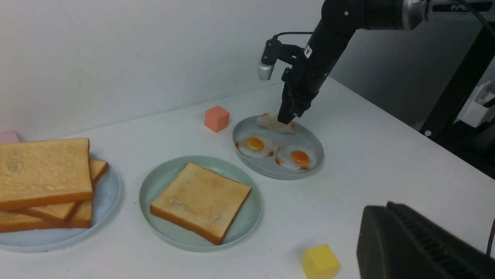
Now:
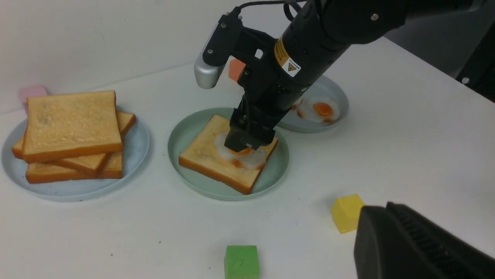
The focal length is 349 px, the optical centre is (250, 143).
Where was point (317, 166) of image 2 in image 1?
[289, 215]
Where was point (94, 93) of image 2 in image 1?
[68, 141]
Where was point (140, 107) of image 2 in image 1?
[112, 155]
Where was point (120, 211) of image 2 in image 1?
[85, 263]
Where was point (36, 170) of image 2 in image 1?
[1, 219]
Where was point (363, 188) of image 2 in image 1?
[333, 237]
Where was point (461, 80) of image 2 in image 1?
[423, 132]
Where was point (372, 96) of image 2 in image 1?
[342, 146]
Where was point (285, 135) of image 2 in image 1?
[260, 183]
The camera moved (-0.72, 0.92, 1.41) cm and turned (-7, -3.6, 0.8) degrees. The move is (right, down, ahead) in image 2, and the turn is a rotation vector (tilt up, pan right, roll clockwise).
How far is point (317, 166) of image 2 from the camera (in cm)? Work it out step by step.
In image 1: (289, 215)
Lens distortion: small
Without the rotation = (289, 215) rotated by (7, 3.6, -0.8) degrees = (311, 171)
Disparity in x = 311 - 317 = -6 px, too small to triangulate
Estimated depth ≈ 58.3 cm
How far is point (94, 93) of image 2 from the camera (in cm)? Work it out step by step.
In image 1: (68, 141)
Lens distortion: small
Without the rotation = (68, 141) rotated by (7, 3.6, -0.8) degrees = (94, 101)
Disparity in y = 101 - 93 = 8 px, too small to triangulate
Estimated depth ≈ 54.2 cm
